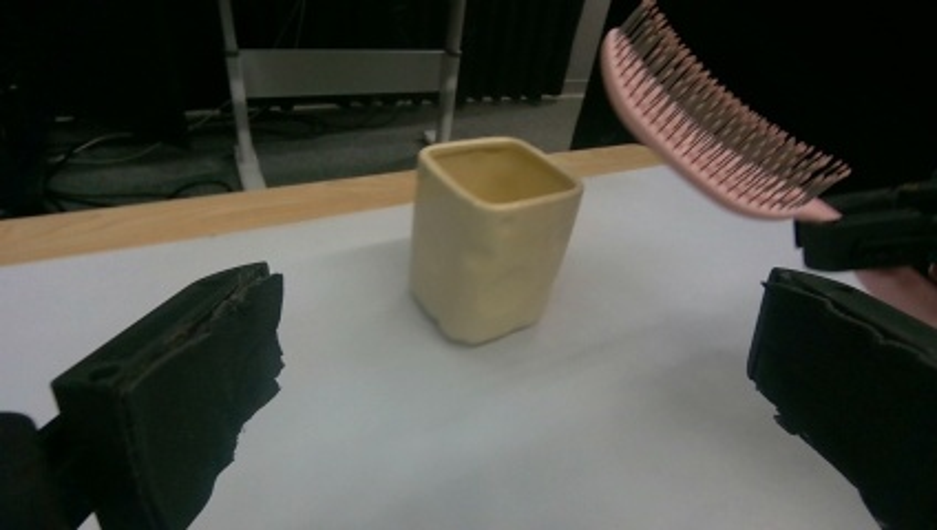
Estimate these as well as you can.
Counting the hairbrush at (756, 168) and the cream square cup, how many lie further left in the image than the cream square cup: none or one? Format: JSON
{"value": "none"}
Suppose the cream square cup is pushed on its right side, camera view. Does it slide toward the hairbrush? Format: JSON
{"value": "no"}
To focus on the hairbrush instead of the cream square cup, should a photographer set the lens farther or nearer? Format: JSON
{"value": "nearer"}
